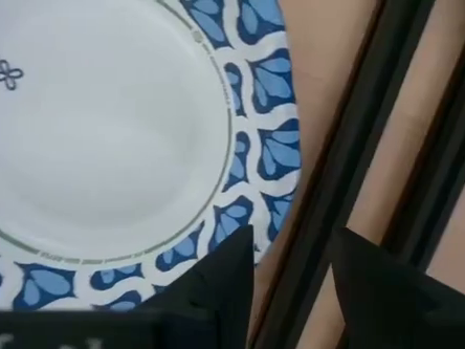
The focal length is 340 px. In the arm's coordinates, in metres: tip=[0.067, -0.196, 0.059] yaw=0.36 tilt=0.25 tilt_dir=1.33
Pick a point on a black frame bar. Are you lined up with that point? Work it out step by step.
Black frame bar: pixel (349, 189)
Going straight down, the gripper lands at: (270, 210)
Error right in the picture ≈ 0.042 m
Error up in the picture ≈ 0.008 m
Picture right, in the arm's axes = (cos(yaw), sin(yaw)) = (cos(0.36), sin(0.36)) = (0.936, 0.352)
Picture up, in the arm's axes = (-sin(yaw), cos(yaw)) = (-0.352, 0.936)
Move = error right × picture right + error up × picture up = 0.042 × (0.936, 0.352) + 0.008 × (-0.352, 0.936) = (0.036, 0.022) m
Target = tip + move = (0.067, -0.196) + (0.036, 0.022) = (0.103, -0.174) m
Length of the move = √(0.036² + 0.022²) = 0.042 m
Lined up (within 0.02 m)? 0.042 ≥ 0.02, so no
